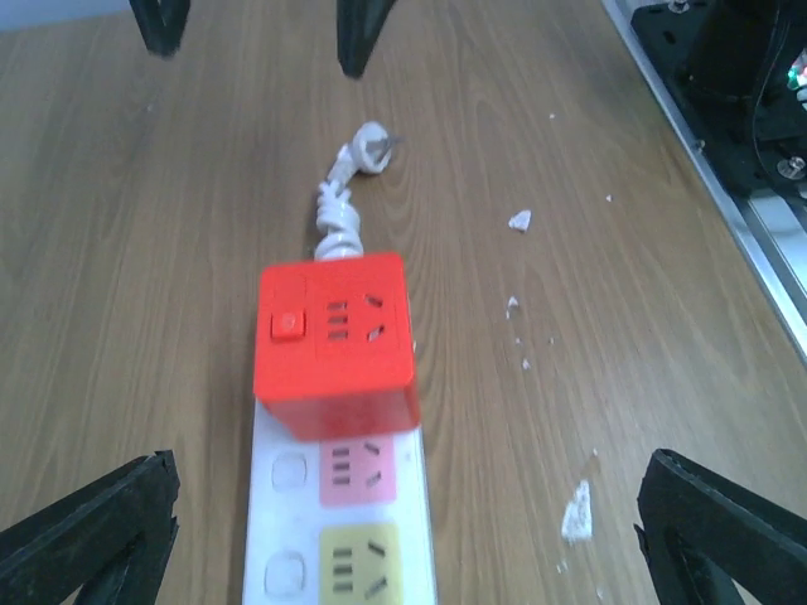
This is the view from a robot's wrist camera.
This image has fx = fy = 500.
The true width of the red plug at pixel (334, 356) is 5.8 cm.
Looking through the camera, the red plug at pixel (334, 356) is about 18.2 cm away.
